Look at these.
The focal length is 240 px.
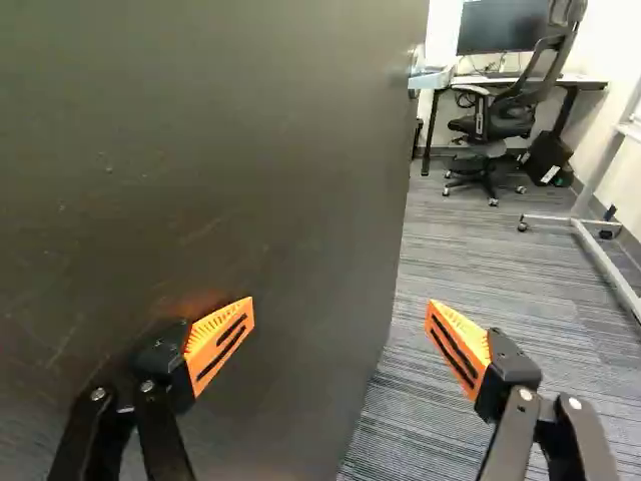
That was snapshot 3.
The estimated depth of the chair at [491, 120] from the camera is 1.62 m.
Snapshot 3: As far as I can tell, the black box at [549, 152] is 2.03 m from the camera.
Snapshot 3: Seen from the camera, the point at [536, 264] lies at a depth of 1.37 m.
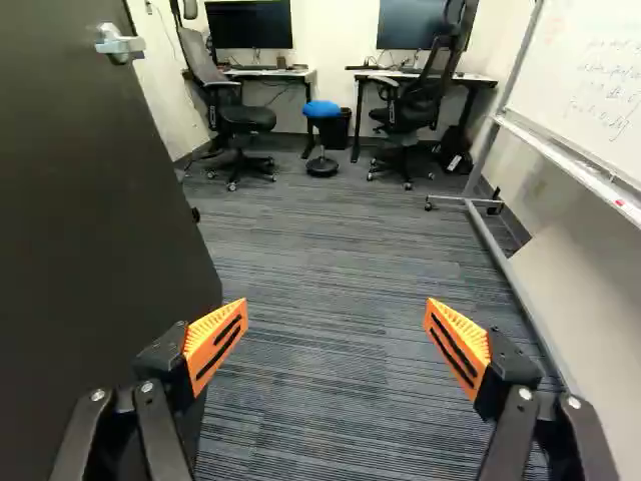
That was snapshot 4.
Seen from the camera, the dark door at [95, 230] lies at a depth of 0.46 m.
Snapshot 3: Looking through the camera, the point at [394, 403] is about 0.90 m away.
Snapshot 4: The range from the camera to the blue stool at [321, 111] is 1.90 m.
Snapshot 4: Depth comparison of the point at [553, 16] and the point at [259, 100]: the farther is the point at [259, 100].
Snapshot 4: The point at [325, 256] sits 1.46 m from the camera.
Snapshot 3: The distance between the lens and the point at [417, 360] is 1.01 m.
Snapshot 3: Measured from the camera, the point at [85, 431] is 0.08 m away.
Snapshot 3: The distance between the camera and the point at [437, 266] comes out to 1.43 m.
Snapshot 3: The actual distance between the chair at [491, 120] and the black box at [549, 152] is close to 0.90 m.
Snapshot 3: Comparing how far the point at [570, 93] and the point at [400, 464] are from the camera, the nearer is the point at [400, 464].
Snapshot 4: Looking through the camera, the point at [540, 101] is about 1.07 m away.
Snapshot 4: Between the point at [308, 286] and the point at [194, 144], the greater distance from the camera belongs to the point at [194, 144].
